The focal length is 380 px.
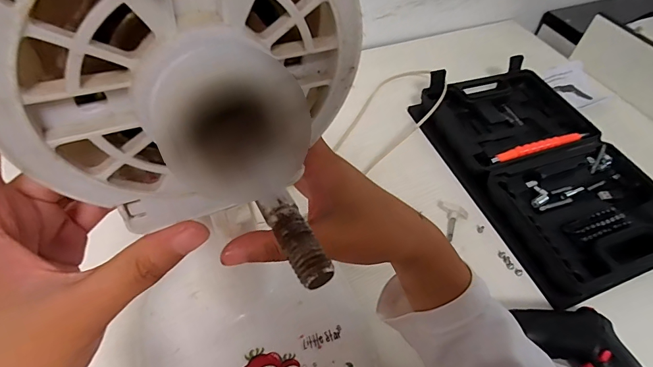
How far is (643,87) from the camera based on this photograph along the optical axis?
60.2 centimetres

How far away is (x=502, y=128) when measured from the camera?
542mm

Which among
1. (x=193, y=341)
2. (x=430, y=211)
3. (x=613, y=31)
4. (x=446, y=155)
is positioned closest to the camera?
(x=193, y=341)

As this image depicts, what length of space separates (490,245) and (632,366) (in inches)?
6.50

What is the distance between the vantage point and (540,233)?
418mm

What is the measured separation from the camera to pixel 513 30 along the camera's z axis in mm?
770

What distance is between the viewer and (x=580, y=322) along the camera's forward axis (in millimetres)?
358

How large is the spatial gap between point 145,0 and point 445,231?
0.423 m

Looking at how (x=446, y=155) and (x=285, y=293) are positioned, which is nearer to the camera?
(x=285, y=293)

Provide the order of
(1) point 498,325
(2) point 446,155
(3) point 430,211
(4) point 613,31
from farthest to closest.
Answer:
(4) point 613,31 → (2) point 446,155 → (3) point 430,211 → (1) point 498,325

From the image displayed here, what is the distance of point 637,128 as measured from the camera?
0.644 meters

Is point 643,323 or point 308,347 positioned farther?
point 643,323

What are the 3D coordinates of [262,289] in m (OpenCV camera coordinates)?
(-0.057, 0.096, 0.347)

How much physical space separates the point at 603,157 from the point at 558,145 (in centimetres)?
6.0

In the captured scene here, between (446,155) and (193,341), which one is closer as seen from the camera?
(193,341)

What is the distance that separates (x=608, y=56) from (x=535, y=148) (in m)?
0.310

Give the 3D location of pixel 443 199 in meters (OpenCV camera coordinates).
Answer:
(0.149, 0.021, 0.476)

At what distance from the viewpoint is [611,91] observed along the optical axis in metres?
0.656

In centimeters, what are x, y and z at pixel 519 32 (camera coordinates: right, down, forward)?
(39.9, -31.2, 76.6)

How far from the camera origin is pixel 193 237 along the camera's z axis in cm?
14.8

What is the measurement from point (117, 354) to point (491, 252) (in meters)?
0.387

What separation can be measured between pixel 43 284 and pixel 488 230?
43.2 cm

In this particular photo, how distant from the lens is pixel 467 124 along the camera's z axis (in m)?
0.534
